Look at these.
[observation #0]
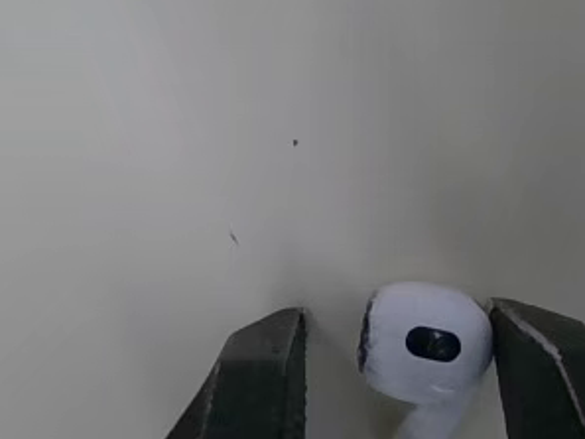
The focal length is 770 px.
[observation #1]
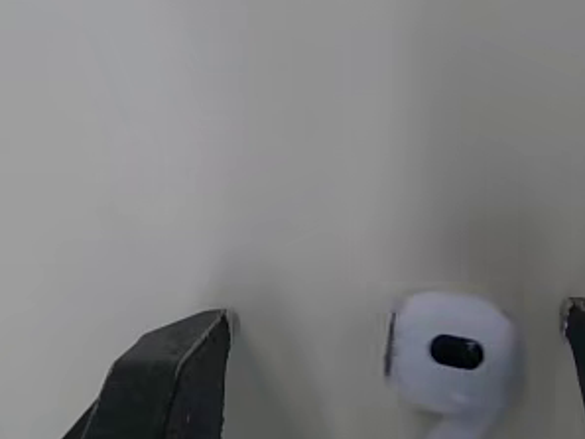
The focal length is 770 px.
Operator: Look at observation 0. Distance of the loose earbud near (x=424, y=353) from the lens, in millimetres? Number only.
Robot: 91
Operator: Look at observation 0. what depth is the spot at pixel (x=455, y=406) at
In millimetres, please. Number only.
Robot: 96
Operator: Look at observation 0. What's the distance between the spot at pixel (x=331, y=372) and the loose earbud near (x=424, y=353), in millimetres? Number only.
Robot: 15
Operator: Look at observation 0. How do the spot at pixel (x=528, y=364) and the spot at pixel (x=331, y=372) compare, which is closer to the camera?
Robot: spot at pixel (x=528, y=364)
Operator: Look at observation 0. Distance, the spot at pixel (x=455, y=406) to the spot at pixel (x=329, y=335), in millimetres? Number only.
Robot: 19
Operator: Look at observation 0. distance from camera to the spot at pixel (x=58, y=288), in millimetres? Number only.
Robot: 101
